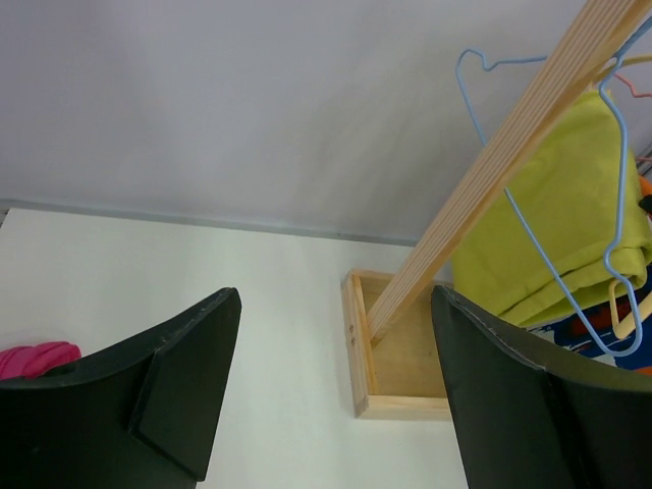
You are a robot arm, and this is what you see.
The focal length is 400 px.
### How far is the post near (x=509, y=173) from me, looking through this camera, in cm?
I'd estimate 38 centimetres.

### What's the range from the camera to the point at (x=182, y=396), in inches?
Estimated at 4 inches.

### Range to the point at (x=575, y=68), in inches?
Roughly 12 inches.

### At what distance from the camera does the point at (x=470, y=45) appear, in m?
Roughly 0.57 metres from the viewpoint.

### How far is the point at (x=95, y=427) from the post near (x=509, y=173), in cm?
~39 centimetres

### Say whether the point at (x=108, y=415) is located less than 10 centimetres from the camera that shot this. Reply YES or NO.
YES.

